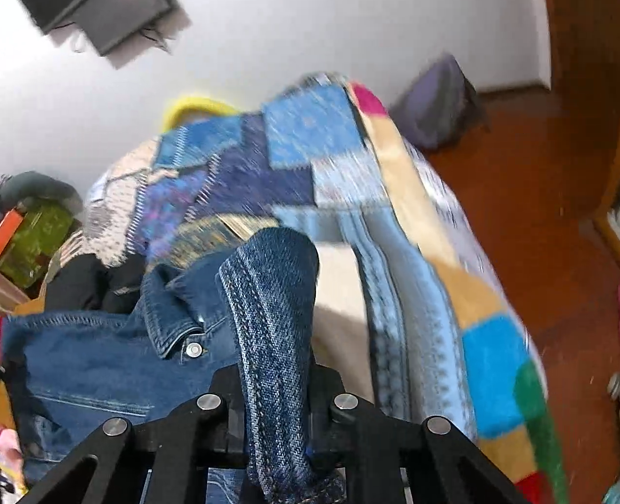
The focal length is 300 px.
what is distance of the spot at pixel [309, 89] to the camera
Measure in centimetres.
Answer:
~63.6 cm.
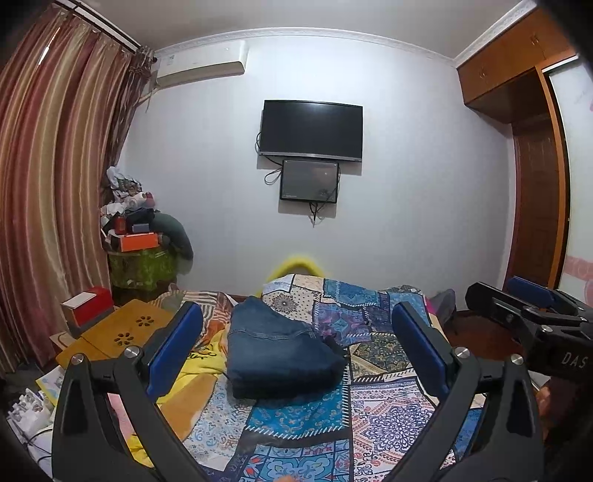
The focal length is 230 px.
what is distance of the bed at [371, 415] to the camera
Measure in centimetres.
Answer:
~33.8 cm.
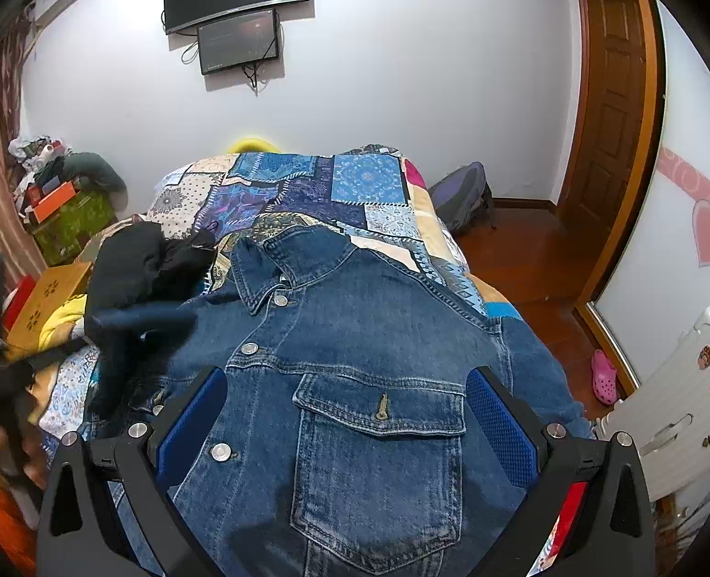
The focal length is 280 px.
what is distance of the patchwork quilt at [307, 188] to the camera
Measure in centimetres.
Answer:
~67.3 cm.
